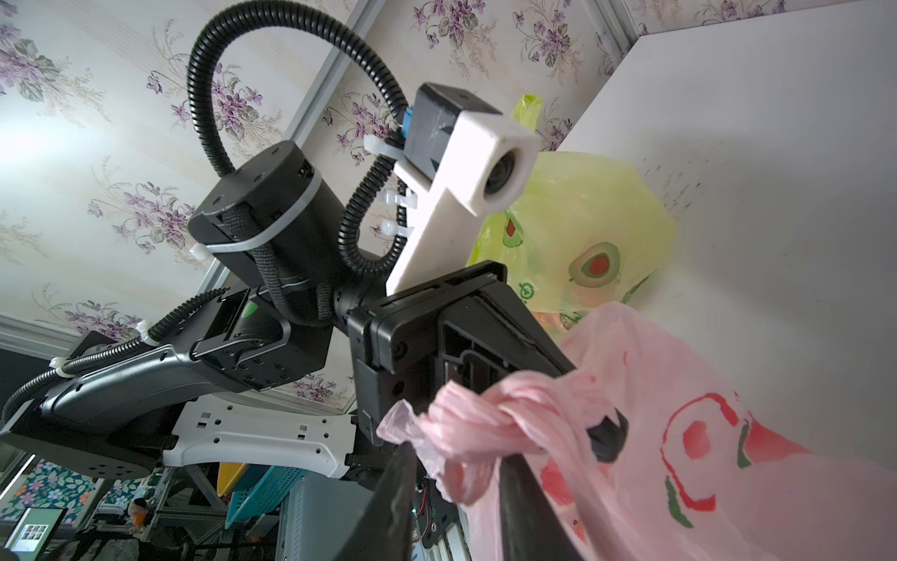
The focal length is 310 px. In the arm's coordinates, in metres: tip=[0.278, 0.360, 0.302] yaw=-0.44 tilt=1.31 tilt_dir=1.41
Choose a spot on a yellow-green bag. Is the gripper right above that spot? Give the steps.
Yellow-green bag: pixel (580, 240)
Where the gripper would land: (719, 535)
Offset right in the picture ≈ 0.014 m (measured in the arm's xy plane; from this camera angle, the point appears left of the landing spot)
Offset up in the picture ≈ 0.203 m
Picture right, in the arm's axes = (cos(yaw), sin(yaw)) = (cos(-0.44), sin(-0.44)) = (0.905, -0.426)
Picture up, in the arm's axes = (-sin(yaw), cos(yaw)) = (0.426, 0.905)
Move = offset right · picture right + offset up · picture up = 0.014 · (0.905, -0.426) + 0.203 · (0.426, 0.905) = (0.099, 0.178) m
New position = tip + move = (0.278, 0.360) + (0.099, 0.178) = (0.377, 0.538) m
Distance to move = √(0.099² + 0.178²) = 0.204 m
Lined up (within 0.02 m)? 0.204 ≥ 0.02, so no
